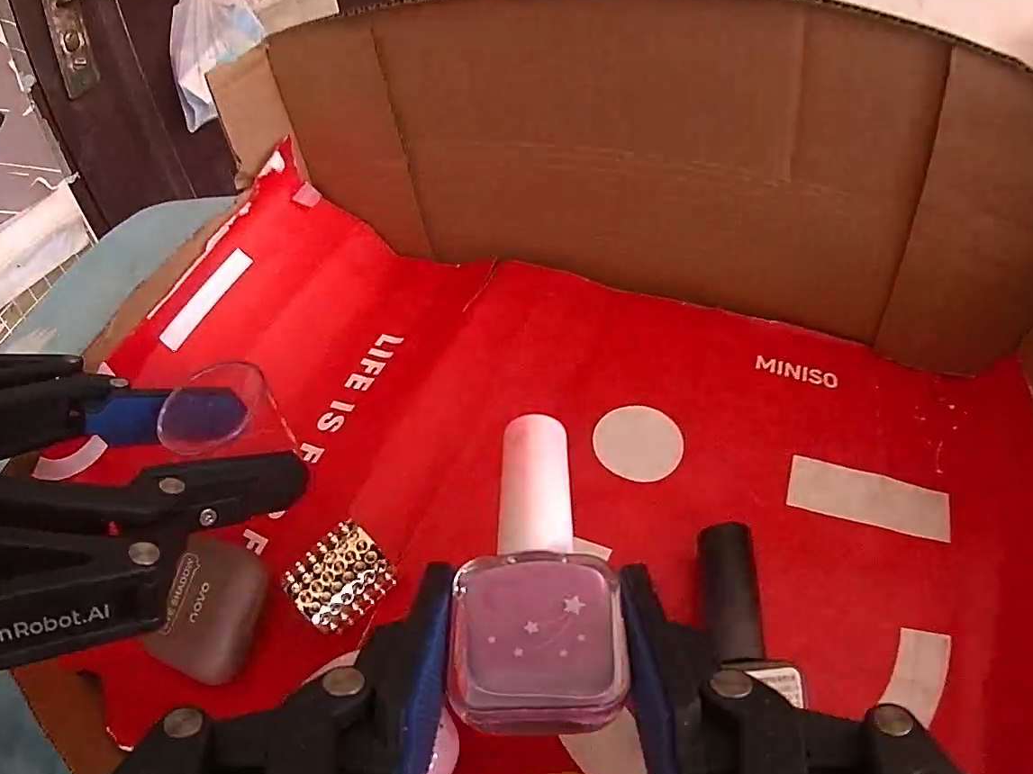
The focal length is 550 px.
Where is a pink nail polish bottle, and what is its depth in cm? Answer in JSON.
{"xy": [535, 654], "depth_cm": 9.8}
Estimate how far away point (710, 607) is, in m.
0.140
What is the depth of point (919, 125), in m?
0.124
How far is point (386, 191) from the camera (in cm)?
24.0
